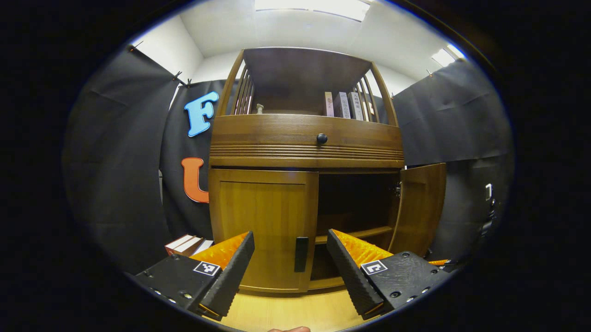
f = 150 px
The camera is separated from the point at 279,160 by 0.329 metres.
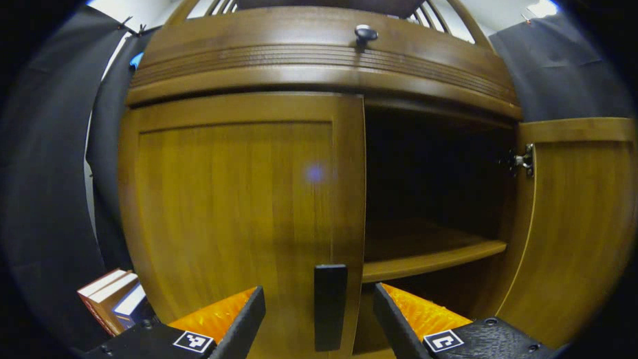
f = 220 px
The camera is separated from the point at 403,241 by 0.316 metres.
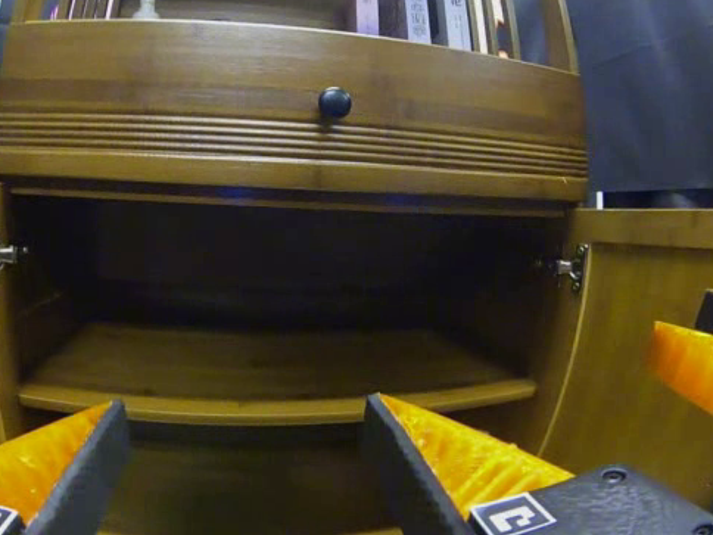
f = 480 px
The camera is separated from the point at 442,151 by 0.379 metres.
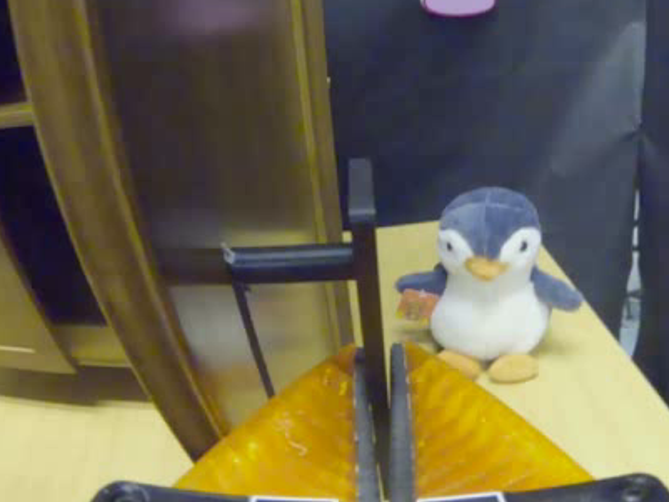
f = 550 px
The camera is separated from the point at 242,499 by 0.074 metres.
